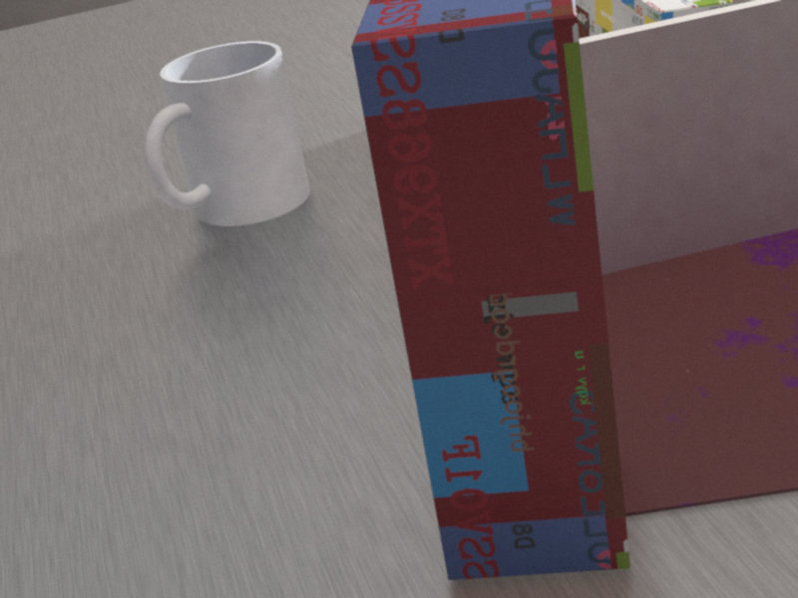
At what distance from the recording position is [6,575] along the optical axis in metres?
0.506

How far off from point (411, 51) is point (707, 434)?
0.740 ft

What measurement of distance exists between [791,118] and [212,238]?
33.8cm

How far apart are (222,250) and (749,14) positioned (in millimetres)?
323

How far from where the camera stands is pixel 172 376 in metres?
0.627

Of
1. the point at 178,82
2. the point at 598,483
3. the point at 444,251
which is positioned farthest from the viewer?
the point at 178,82

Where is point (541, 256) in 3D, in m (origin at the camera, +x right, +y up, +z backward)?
(0.044, 0.013, -0.394)

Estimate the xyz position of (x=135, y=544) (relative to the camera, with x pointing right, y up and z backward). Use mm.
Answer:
(-105, -98, -511)

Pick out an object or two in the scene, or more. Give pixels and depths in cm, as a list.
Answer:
- mug [230,135]: 75.2 cm

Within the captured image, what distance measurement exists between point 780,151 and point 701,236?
0.056 meters

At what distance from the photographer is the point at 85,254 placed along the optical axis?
0.778 meters

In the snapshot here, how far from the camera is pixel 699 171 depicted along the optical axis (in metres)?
0.631

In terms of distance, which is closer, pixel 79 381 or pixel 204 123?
pixel 79 381

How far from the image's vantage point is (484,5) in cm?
38.1

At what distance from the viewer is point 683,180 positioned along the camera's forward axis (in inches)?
24.86

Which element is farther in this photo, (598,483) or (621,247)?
(621,247)

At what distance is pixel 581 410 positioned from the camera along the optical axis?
0.420 metres

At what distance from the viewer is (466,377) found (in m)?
0.417
